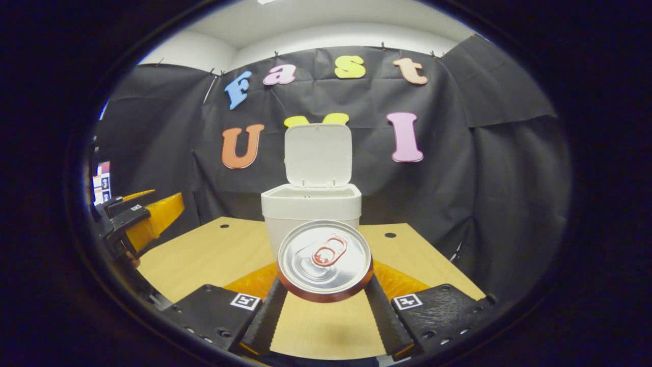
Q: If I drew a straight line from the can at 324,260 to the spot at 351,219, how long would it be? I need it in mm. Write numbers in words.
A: one hundred sixty-five millimetres
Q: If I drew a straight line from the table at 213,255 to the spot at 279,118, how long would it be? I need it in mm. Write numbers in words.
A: eight hundred two millimetres
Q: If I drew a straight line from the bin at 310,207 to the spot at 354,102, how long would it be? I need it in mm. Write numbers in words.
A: seven hundred forty-seven millimetres
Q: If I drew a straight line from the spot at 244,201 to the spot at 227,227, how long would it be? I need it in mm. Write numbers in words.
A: two hundred thirty-two millimetres
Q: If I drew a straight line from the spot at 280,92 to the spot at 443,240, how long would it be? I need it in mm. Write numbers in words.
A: one thousand three hundred fifty-nine millimetres
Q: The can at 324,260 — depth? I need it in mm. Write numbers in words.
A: ninety-eight millimetres
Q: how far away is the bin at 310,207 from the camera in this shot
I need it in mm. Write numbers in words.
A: two hundred fifty-three millimetres
